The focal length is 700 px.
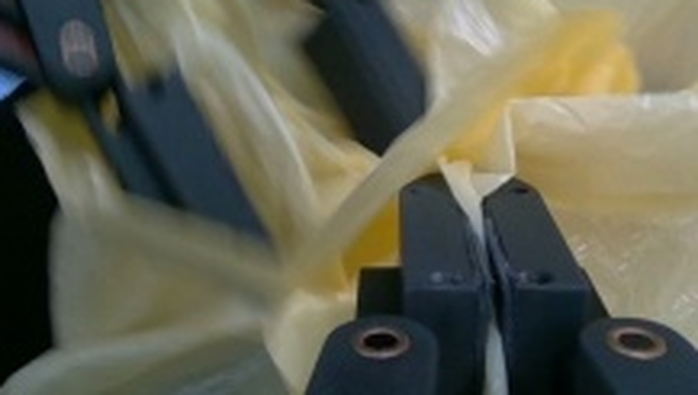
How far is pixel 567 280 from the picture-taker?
8.0cm

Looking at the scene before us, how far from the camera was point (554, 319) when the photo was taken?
7.9cm

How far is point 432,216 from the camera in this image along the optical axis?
9.9 cm

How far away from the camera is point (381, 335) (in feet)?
0.240

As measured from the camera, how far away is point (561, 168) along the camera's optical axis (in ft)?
0.491

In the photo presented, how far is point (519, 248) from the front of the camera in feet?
0.287

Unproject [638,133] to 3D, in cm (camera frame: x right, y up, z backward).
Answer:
(6.1, 1.3, -14.2)

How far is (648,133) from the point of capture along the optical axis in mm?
142

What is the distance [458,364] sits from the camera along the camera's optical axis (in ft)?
0.269

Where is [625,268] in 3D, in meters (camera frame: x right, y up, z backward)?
(0.067, -0.017, -0.164)

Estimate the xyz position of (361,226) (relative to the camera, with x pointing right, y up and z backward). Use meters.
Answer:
(0.003, -0.005, -0.127)

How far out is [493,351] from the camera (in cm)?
8.2
